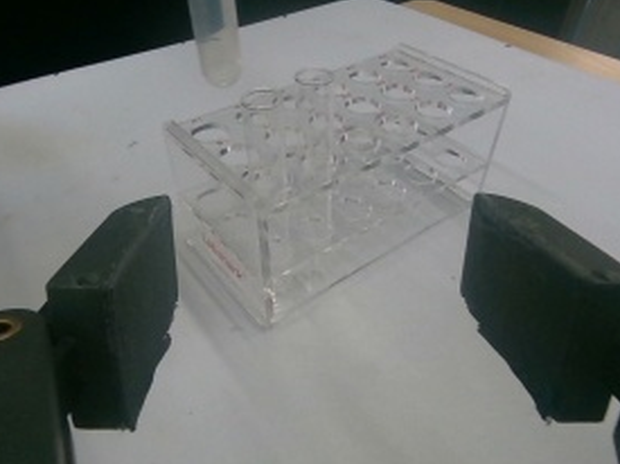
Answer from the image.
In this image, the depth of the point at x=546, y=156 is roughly 33.8 centimeters.
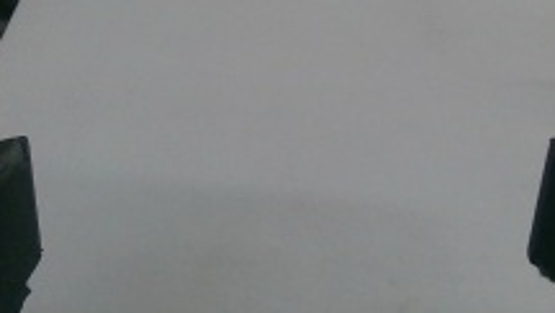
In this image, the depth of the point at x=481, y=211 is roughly 21.0 centimeters.
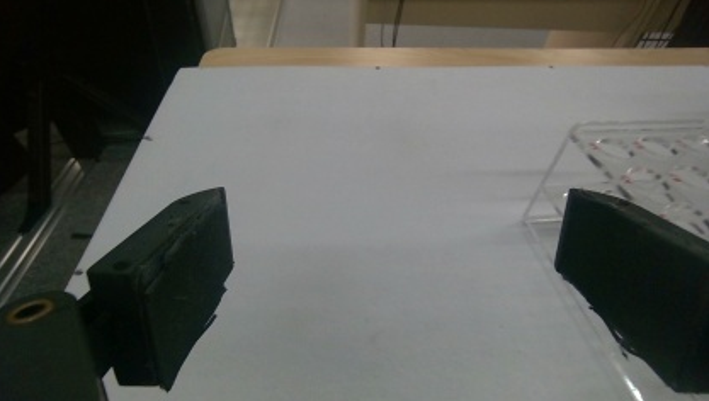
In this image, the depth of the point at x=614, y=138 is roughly 18.7 centimeters.
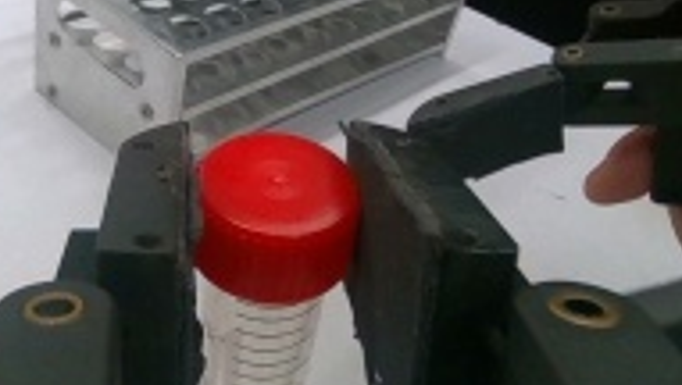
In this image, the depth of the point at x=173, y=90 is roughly 31.7 centimeters.
